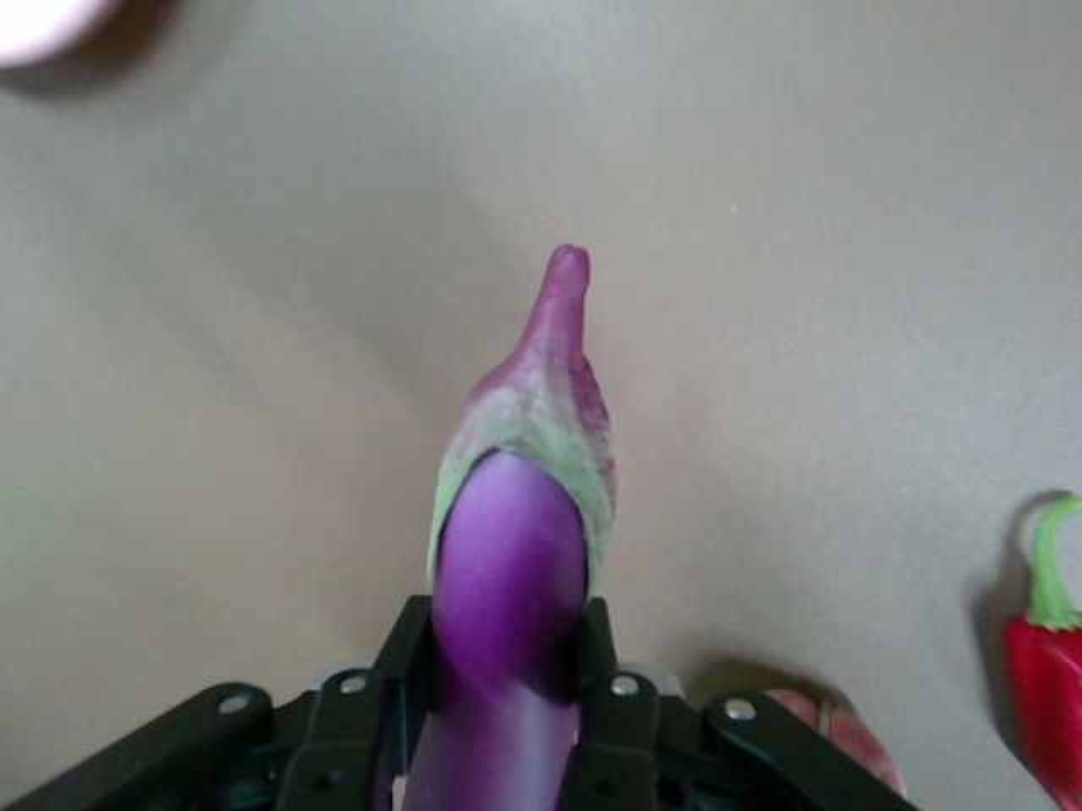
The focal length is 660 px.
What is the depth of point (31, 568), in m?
0.403
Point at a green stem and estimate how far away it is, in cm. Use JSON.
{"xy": [1050, 612], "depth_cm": 25.7}
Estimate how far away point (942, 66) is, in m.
0.242
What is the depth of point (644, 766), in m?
0.089
